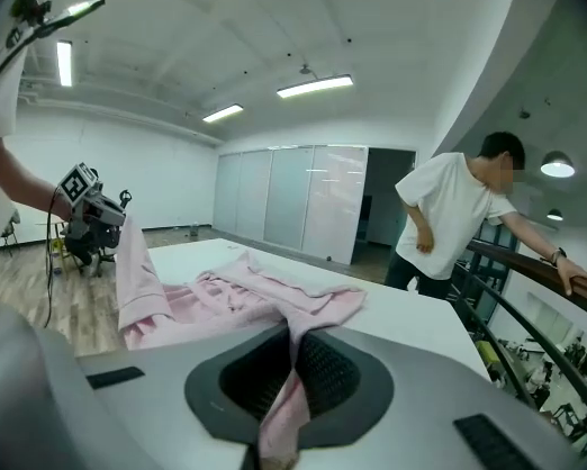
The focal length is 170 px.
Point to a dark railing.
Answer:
(538, 276)

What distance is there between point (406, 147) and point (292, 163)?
2248mm

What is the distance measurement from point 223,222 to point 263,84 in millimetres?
3495

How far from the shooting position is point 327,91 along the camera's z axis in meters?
2.741

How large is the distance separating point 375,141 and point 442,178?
2574 millimetres

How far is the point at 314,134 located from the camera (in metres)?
3.176

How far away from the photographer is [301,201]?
140.08 inches

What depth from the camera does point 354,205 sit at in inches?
122.11

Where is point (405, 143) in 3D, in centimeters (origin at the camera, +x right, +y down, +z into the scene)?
(194.8, -160.4, 244.4)

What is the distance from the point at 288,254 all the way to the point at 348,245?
48.09 inches

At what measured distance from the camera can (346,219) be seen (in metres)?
3.201

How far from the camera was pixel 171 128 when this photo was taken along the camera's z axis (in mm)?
3074

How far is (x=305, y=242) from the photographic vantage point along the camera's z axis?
142.88 inches

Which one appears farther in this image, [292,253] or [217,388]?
[292,253]

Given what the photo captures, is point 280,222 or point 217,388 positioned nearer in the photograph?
point 217,388

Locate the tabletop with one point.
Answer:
(197, 263)

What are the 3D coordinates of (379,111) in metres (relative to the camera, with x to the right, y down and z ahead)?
(1.553, -2.232, 2.490)

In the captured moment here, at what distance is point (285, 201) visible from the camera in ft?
12.232

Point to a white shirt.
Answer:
[454, 218]
